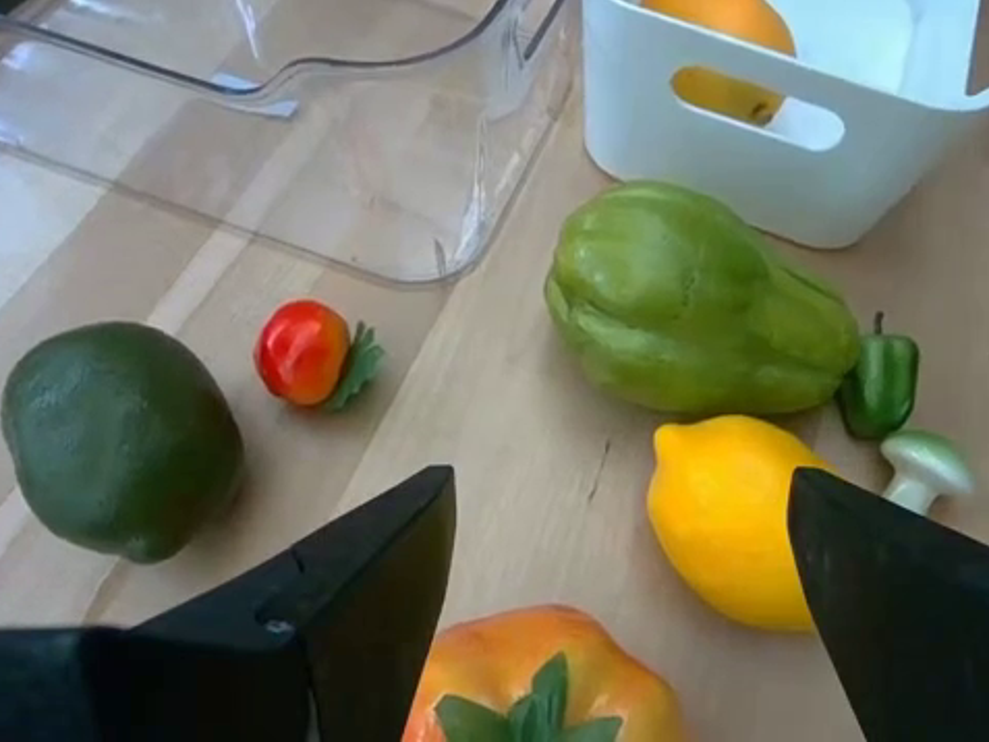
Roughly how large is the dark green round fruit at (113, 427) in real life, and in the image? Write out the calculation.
True span ≈ 6.8 cm
Edges: (66, 333), (176, 552)
Apparent span = √((176 - 66)² + (552 - 333)²) = 245 px
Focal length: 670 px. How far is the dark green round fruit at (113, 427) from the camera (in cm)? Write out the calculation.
Distance = focal length × true span / apparent span = 670 × 6.8 / 245 = 18.6 cm
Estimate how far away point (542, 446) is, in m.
0.23
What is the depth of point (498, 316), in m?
0.24
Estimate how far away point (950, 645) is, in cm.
6.8
